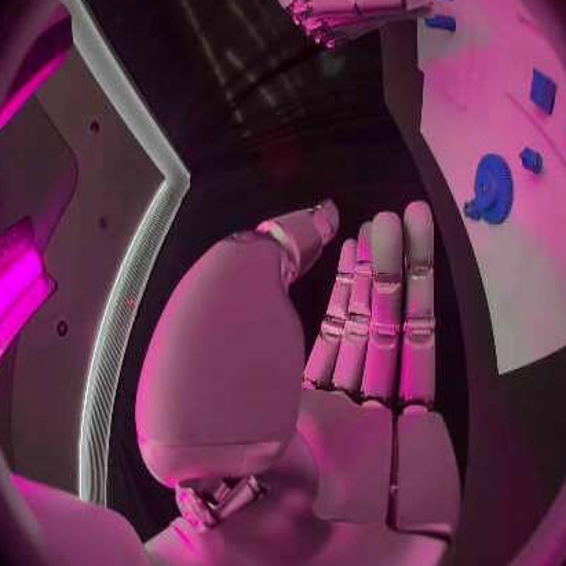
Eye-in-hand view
**Distance to point column 145, row 131 exceeds distance to point column 446, row 190 by how much?
[A] 2.2 m
[B] 10.1 m
[C] 4.7 m
[D] 1.0 m**
D

**Measure the straight-line distance from point column 446, row 190 to point column 168, row 214.
[A] 7.6 m
[B] 0.9 m
[C] 3.7 m
[D] 1.8 m**
D

**Need the closer of point column 459, row 280 and point column 150, row 251 to the camera.
[A] point column 459, row 280
[B] point column 150, row 251**
A

